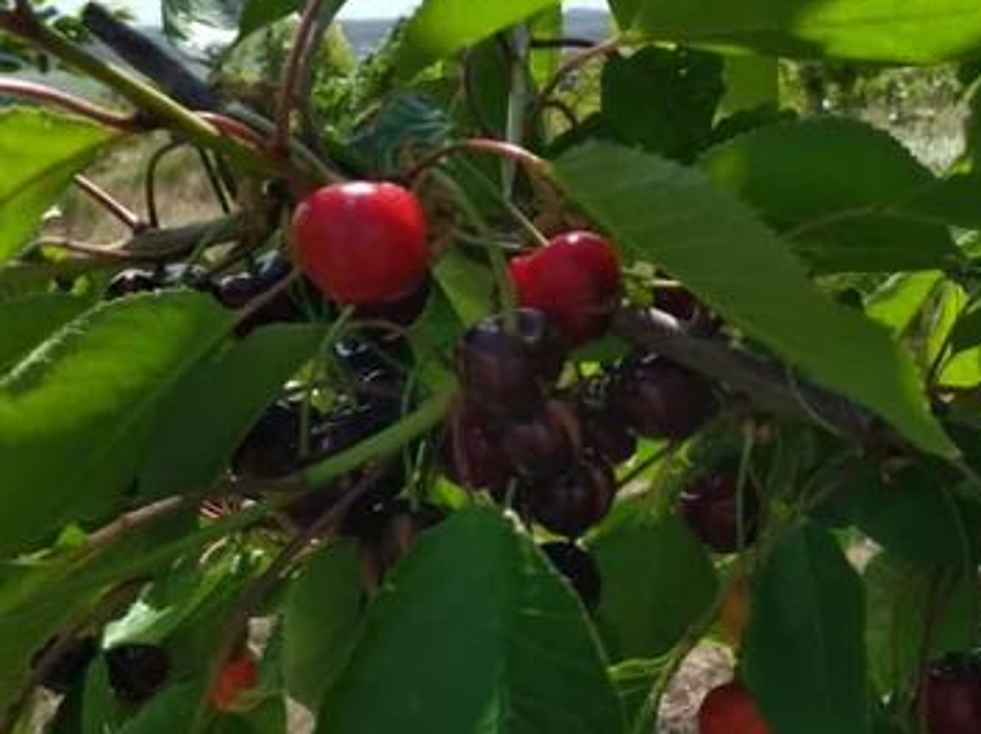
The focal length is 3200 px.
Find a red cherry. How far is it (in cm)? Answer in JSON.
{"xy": [362, 240], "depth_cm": 54.2}
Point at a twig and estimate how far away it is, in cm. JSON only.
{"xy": [748, 373], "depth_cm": 61.7}
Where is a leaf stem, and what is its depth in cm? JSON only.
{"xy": [309, 29], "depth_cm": 55.9}
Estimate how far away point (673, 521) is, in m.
0.703
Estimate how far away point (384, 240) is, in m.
0.543
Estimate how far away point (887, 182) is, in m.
0.593
